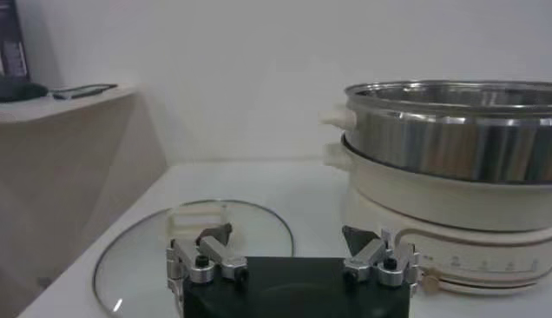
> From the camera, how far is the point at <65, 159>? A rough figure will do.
791 millimeters
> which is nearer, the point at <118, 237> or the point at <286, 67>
The point at <118, 237>
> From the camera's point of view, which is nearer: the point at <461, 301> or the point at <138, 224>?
The point at <461, 301>
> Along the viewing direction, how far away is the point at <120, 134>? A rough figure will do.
763 millimeters
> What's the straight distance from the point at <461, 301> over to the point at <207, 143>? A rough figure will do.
625 millimeters
